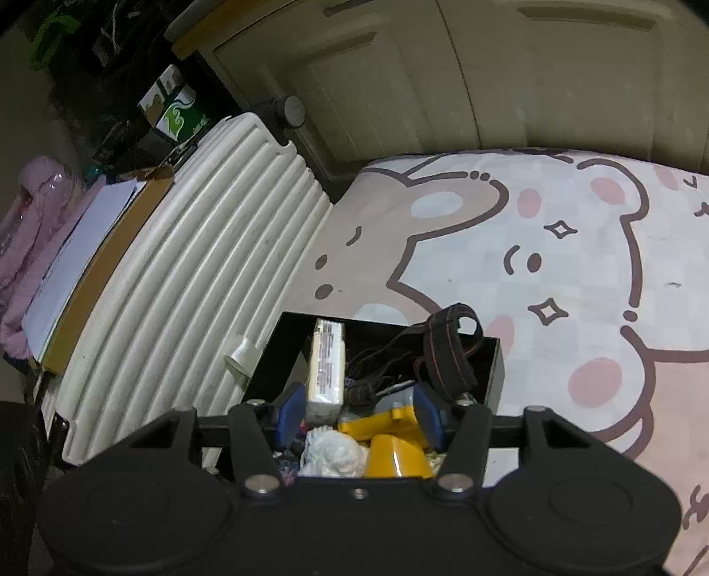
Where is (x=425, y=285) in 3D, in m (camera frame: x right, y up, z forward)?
(0.064, 0.023, 0.328)

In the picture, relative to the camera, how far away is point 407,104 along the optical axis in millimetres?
392

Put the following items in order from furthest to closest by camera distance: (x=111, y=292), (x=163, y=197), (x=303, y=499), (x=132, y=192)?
(x=163, y=197) > (x=132, y=192) > (x=111, y=292) > (x=303, y=499)

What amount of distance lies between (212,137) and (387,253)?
0.265m

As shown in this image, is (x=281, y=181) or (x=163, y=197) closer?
(x=163, y=197)

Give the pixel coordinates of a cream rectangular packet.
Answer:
[326,367]

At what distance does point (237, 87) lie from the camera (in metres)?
0.435

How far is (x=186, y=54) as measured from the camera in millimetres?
359

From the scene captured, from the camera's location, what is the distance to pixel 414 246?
1.188 feet

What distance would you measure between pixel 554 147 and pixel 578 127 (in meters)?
0.048

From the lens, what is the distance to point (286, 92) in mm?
429

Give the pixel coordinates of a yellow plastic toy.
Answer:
(390, 448)

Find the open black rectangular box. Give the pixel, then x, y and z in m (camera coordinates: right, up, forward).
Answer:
(496, 359), at (0.083, -0.031, 0.193)

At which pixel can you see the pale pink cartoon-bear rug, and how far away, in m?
(576, 247), 0.272 m

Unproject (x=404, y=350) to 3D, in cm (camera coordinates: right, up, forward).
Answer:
(2.7, -2.6, 21.0)

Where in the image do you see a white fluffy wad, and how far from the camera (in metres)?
[333, 454], 0.203 metres

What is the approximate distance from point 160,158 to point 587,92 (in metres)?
0.663

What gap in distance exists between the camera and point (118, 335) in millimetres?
240

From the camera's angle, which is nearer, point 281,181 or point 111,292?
point 111,292

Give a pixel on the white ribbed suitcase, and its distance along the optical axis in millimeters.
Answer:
(186,275), 300 millimeters

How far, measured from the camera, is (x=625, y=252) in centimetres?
24.4

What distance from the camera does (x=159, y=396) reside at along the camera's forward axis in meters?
0.281

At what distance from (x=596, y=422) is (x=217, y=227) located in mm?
397
